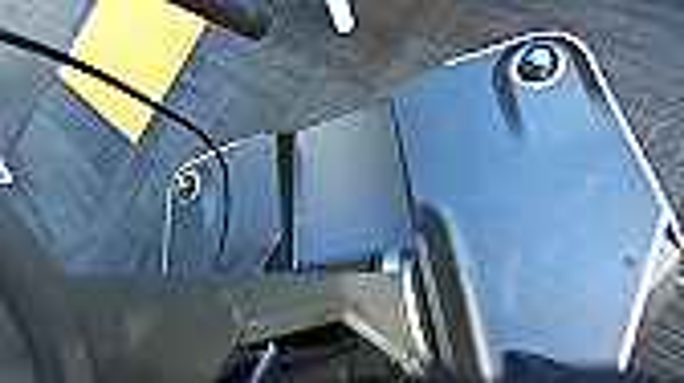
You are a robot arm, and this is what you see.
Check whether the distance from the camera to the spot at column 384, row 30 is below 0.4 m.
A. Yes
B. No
B. No
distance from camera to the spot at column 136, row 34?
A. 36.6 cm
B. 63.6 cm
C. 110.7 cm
C. 110.7 cm
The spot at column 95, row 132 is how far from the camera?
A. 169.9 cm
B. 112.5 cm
B. 112.5 cm
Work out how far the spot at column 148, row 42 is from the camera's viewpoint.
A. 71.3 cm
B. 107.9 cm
B. 107.9 cm
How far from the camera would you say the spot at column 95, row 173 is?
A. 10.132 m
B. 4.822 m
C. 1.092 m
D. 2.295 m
C. 1.092 m
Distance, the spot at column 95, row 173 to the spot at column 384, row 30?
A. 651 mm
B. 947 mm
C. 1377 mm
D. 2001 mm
B. 947 mm
